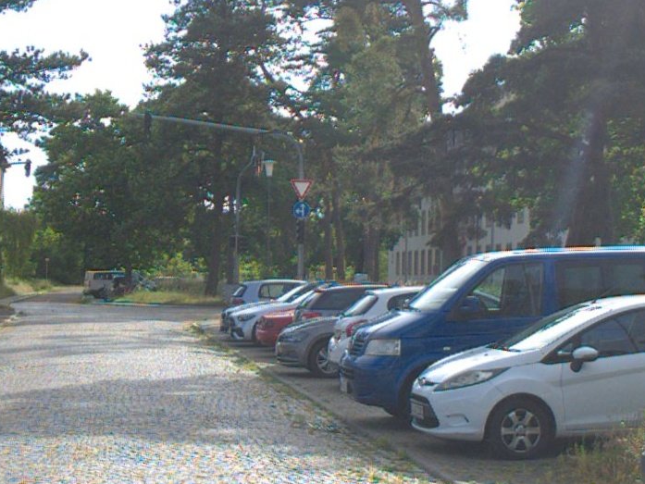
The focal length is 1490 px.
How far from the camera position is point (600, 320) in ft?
47.9

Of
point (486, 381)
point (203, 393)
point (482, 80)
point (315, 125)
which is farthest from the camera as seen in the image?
point (315, 125)

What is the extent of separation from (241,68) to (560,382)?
66747 millimetres

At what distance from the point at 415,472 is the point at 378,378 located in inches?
136

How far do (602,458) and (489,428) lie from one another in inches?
61.1

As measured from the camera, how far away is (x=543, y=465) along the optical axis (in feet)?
44.8

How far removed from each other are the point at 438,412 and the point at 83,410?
15.6 feet

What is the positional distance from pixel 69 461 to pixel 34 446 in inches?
42.0

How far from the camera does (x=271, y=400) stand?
19709mm

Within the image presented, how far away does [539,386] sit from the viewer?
46.8ft

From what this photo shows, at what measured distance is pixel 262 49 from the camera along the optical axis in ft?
261

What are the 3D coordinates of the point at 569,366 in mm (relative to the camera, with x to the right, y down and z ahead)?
(2324, 1130, 14362)

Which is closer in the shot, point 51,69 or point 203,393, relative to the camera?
point 203,393

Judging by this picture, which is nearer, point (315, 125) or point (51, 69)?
point (51, 69)

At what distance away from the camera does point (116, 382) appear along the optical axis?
2152 centimetres

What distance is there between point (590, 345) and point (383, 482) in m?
3.06

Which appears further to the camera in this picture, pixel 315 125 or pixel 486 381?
pixel 315 125

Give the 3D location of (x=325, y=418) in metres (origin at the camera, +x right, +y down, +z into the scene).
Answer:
(0.03, 2.02, 17.98)

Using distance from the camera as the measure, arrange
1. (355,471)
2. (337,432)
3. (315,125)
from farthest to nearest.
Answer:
1. (315,125)
2. (337,432)
3. (355,471)

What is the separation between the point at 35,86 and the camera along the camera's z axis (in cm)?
5856

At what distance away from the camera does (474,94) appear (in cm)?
4249

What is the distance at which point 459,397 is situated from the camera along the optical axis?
1435cm

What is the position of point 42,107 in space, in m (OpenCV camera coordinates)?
(-10.93, -4.99, 57.79)
